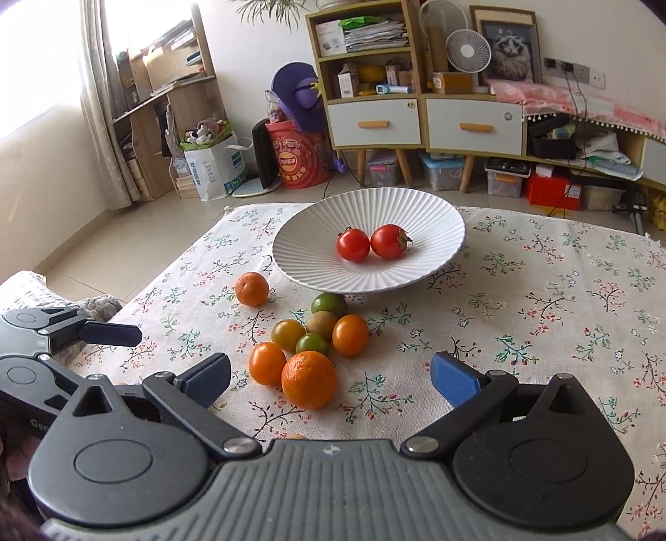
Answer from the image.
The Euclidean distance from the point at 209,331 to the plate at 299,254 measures 127 millimeters.
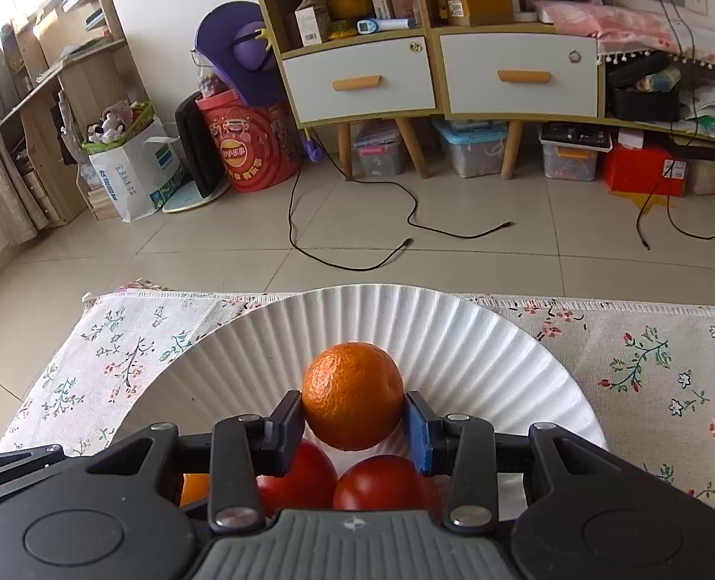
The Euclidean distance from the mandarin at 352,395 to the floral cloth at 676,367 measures 172 millimeters.
